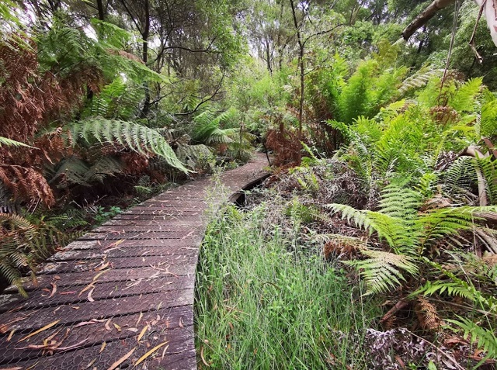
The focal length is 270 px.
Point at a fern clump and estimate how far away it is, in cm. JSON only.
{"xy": [404, 233], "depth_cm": 166.7}
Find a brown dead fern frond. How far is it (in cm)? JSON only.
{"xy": [427, 315], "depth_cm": 144.1}
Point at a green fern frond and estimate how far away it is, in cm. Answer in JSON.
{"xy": [127, 138], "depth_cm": 262.1}
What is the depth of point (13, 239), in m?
1.630
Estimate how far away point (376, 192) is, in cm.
228.2
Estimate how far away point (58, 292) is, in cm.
160.0
